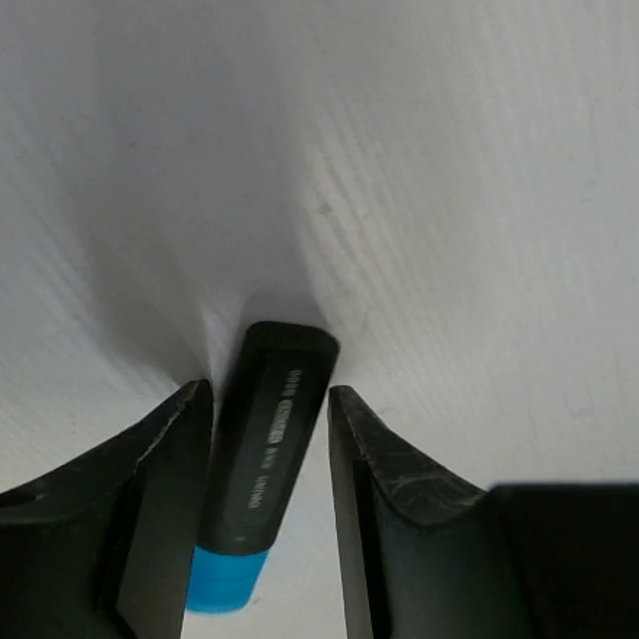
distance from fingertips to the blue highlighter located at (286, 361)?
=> 1.6 cm
